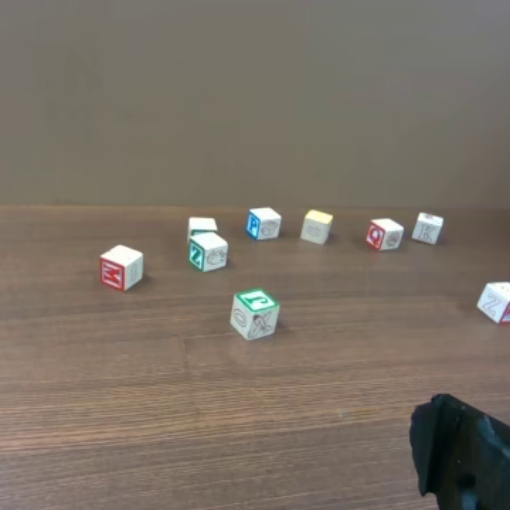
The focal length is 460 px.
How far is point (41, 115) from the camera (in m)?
0.547
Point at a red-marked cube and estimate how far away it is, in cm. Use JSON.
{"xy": [503, 301], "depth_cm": 44.8}
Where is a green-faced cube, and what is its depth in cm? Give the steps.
Location: (252, 312)
Endpoints: (255, 289), (255, 339)
Apparent size = 339 - 289 = 50 px
Real size ≈ 4.3 cm
Depth = focal length · real size / apparent size = 460 · 4.3 / 50 = 39.6 cm
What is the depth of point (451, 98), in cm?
63.5
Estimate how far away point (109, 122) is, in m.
0.566
